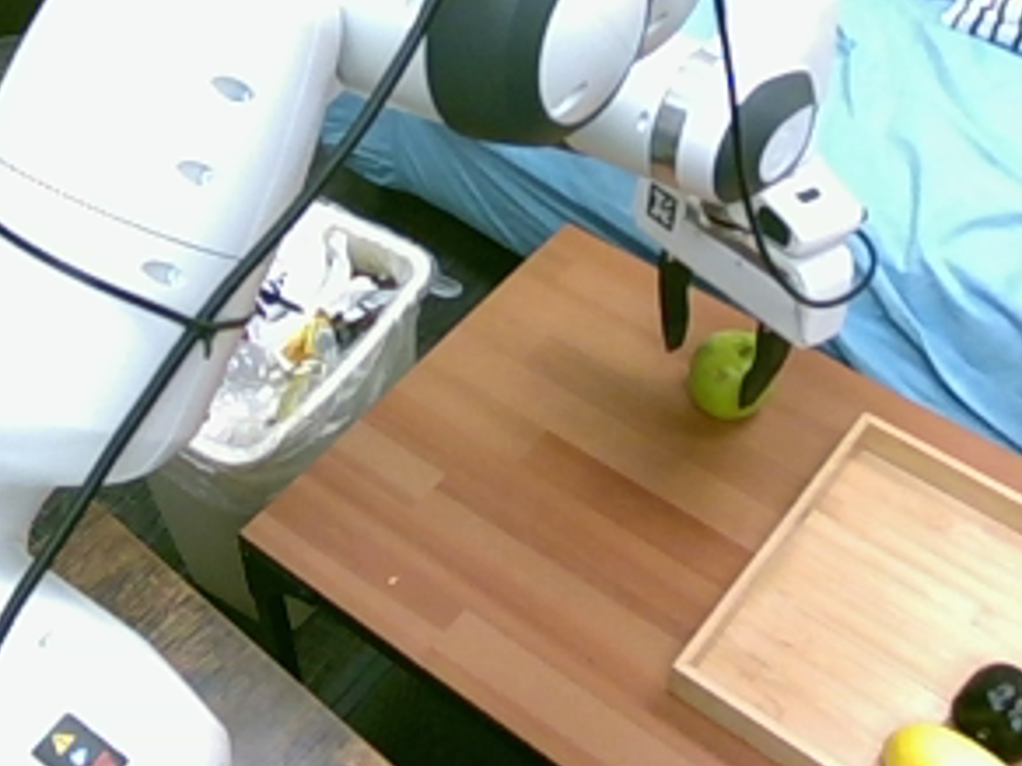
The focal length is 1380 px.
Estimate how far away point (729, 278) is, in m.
1.033
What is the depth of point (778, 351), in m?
1.042
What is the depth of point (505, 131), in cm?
51.1
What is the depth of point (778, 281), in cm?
98.7
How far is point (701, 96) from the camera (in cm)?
85.5
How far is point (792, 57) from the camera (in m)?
0.885
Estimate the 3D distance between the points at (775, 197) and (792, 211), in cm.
1.6
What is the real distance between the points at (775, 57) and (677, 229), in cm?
22.3
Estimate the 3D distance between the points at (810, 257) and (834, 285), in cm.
2.9
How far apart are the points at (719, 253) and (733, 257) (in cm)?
1.5
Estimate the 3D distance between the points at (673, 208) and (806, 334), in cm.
15.3
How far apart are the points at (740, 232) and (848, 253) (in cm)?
7.8
